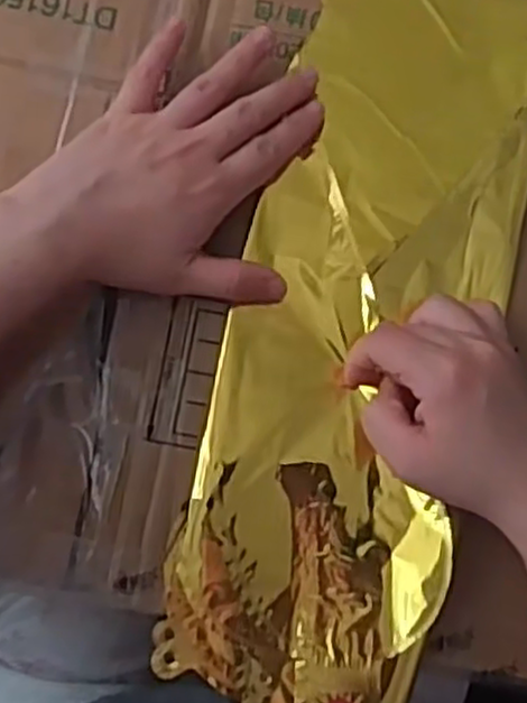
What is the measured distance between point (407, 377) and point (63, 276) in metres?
0.156

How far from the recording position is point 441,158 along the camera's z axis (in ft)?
1.339

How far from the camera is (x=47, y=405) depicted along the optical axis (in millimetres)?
406

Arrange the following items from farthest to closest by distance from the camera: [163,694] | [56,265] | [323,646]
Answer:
[163,694] → [323,646] → [56,265]

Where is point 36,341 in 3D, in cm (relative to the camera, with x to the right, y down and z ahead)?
(-11.1, -0.5, 40.6)

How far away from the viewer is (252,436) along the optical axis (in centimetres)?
39.5

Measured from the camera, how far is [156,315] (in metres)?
0.406

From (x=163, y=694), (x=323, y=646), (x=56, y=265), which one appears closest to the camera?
(x=56, y=265)

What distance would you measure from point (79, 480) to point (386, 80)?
25.2 centimetres

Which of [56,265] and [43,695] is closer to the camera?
[56,265]

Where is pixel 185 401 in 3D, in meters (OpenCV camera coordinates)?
(-0.038, 0.025, 0.401)

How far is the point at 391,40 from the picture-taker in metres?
0.419

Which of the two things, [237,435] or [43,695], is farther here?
[43,695]

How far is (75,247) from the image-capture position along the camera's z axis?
35.6 centimetres

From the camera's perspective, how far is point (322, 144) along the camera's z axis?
409 mm

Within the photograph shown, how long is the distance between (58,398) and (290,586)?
0.145 metres

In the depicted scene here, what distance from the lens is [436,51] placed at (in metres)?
0.417

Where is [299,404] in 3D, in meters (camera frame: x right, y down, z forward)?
(0.018, 0.026, 0.398)

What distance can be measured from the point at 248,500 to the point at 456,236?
0.545 feet

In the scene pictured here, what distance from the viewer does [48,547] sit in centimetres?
39.4

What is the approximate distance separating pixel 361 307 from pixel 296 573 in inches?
5.20

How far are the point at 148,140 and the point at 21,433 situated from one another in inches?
6.03

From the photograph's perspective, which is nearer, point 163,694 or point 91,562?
point 91,562
